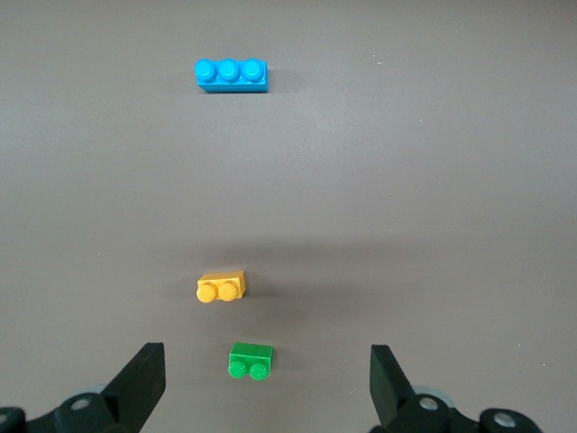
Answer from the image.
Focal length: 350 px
Align with the green brick: left or right?
left

Along the line the hand is pointing, how far ahead of the fingertips does the green brick lie, in mm? No need to be exact.
343 mm

Gripper aimed at the yellow block, within 44 mm?
no

What's the approach distance from the fingertips to the yellow block, in mm? No need to be exact.
326 mm

